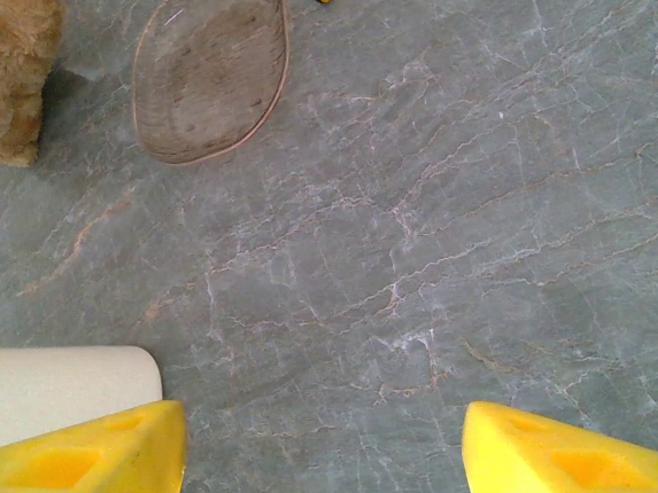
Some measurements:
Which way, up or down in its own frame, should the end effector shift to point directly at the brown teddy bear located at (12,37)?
up

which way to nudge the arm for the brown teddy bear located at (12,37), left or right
left

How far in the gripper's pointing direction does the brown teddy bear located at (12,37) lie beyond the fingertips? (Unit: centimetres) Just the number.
31.1

